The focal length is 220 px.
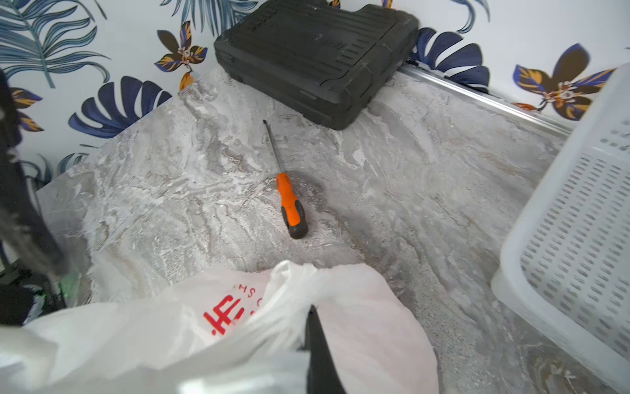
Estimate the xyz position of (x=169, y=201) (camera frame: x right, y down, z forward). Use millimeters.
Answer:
(-245, 15, 399)

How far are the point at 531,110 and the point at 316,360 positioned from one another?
21.20 inches

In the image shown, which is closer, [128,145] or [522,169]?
[522,169]

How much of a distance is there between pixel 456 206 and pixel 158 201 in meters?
0.497

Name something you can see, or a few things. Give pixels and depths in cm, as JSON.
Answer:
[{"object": "orange-handled screwdriver", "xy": [289, 201], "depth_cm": 33.2}]

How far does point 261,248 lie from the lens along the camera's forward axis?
335 mm

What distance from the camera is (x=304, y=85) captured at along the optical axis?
1.277 ft

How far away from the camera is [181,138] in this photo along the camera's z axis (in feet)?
1.560

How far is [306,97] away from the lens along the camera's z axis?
39.4 cm

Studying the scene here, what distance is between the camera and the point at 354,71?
1.250 ft

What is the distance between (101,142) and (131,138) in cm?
11.8

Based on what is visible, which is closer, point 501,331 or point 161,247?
point 501,331

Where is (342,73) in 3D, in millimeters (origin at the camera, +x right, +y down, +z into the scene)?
(64, -193, 382)

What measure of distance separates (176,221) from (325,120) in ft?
1.005

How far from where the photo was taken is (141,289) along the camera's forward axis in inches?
12.99

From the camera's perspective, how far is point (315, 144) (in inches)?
16.33

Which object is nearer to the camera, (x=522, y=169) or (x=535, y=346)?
(x=535, y=346)

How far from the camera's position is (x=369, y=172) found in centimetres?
37.0
